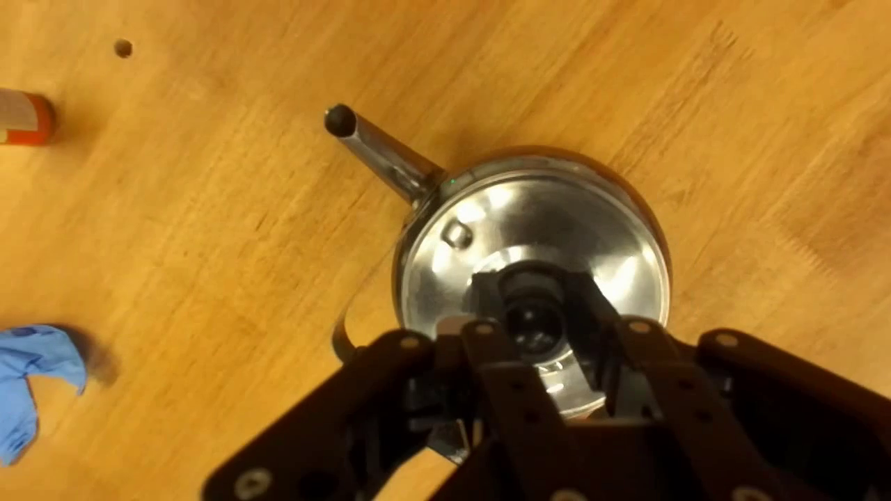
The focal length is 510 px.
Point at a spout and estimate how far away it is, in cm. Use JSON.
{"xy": [366, 140], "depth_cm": 19.0}
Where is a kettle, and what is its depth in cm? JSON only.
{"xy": [537, 206], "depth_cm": 17.5}
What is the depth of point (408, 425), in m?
0.117
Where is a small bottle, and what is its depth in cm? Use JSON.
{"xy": [26, 110], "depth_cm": 25.4}
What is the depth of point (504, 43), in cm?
24.1
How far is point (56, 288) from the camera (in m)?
0.292
